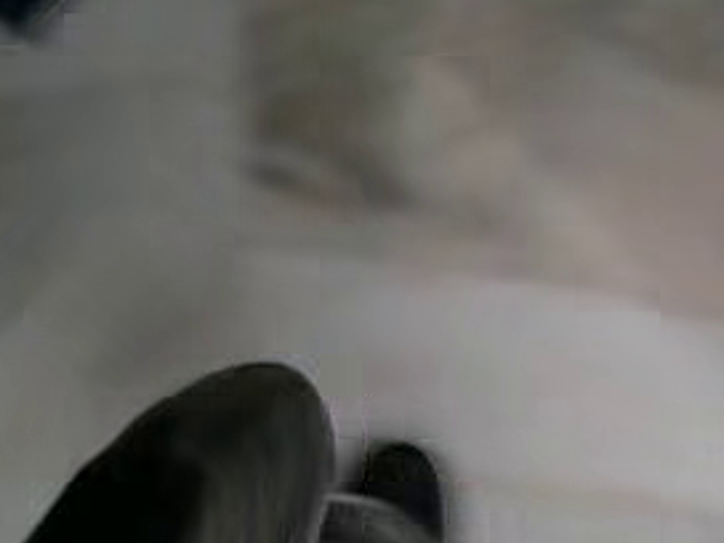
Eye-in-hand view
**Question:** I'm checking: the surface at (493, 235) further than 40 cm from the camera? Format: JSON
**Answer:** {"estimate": true}

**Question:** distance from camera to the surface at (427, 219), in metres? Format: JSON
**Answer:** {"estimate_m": 0.608}

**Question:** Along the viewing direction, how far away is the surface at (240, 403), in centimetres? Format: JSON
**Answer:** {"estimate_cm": 8.7}

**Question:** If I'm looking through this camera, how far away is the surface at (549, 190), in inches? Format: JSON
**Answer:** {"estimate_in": 23.7}

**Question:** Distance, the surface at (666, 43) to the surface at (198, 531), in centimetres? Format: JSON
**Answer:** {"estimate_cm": 58.7}

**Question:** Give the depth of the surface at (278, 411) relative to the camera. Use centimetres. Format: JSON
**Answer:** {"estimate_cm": 9.2}

